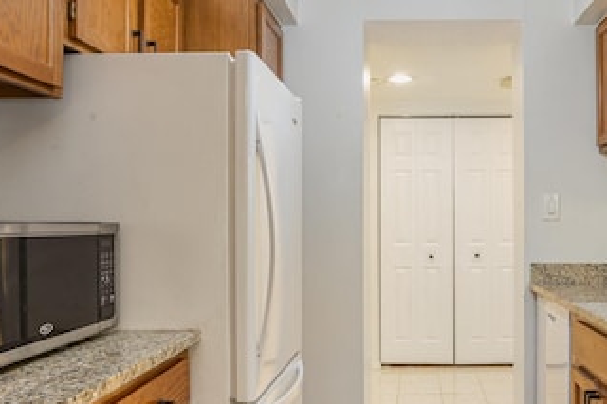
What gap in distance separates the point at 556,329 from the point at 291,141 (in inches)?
49.8

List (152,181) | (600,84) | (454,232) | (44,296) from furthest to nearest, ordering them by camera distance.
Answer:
(454,232) > (600,84) > (152,181) > (44,296)

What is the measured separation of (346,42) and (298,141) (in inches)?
32.1

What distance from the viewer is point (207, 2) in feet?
7.96

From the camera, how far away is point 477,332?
170 inches

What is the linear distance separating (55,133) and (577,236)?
6.96 feet

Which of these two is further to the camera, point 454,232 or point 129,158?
point 454,232

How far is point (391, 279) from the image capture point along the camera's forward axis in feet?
14.8

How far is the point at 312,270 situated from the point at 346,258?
171mm

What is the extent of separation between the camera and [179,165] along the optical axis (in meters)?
1.61

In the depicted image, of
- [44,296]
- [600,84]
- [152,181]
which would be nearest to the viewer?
[44,296]

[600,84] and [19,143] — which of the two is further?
[600,84]

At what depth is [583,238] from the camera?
2413 mm

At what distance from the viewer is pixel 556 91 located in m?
2.48

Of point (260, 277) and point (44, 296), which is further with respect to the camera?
point (260, 277)

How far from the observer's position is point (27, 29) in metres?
1.50

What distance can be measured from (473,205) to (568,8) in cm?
214

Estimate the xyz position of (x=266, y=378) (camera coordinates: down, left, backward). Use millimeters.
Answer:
(526, 98, -1669)

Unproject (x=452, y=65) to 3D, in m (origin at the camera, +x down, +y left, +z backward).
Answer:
(-0.88, -0.97, -3.46)

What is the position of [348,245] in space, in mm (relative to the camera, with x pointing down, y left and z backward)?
(209, -226, -2613)

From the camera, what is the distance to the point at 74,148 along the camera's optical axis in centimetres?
166

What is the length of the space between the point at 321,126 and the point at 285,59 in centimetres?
37

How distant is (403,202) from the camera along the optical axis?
4503 mm
